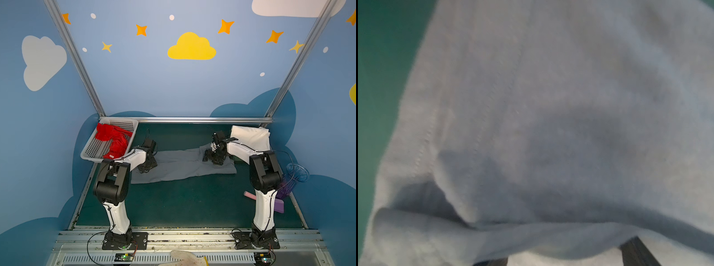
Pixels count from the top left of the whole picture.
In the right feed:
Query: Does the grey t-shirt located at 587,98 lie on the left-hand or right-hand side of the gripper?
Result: Right, I think.
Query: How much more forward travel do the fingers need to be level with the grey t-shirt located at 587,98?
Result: I'd say 2.8 centimeters.
